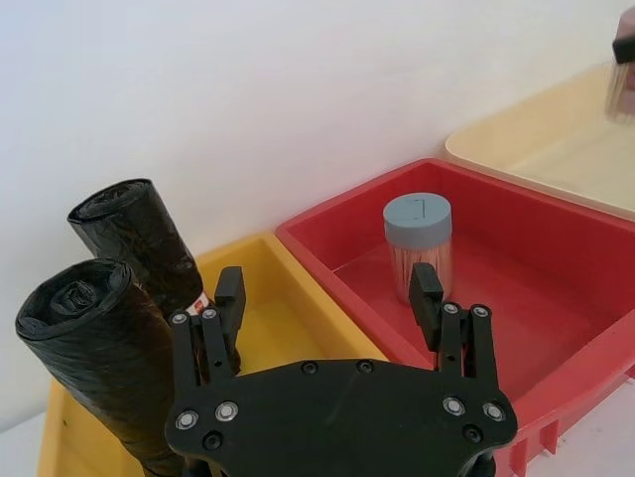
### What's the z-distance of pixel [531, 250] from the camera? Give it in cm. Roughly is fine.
I'd say 32 cm.

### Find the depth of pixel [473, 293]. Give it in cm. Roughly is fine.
Somewhere near 33 cm.

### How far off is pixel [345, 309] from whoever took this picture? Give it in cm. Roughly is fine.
That's 25 cm.

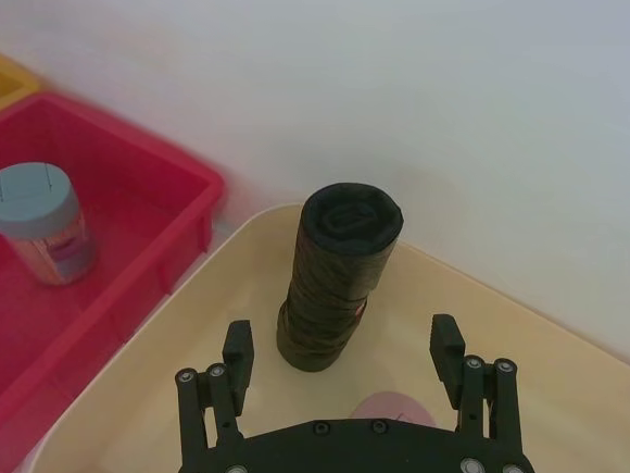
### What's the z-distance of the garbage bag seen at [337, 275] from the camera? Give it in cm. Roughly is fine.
I'd say 20 cm.

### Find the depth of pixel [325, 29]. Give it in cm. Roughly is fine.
Somewhere near 22 cm.

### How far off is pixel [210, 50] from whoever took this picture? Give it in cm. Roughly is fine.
That's 27 cm.

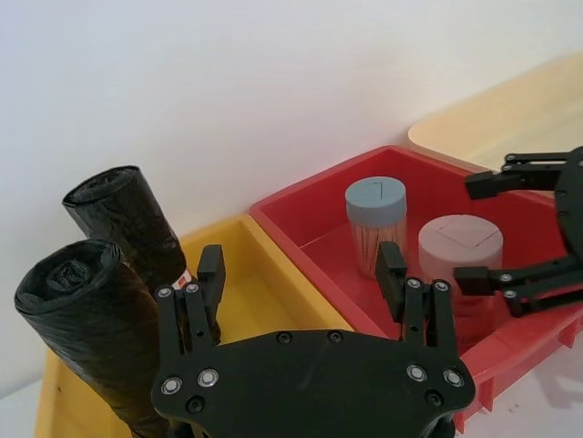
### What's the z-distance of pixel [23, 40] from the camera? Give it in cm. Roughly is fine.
I'd say 24 cm.

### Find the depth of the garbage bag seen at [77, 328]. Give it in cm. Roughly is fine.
Somewhere near 14 cm.

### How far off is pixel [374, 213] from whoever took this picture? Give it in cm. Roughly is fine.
That's 29 cm.

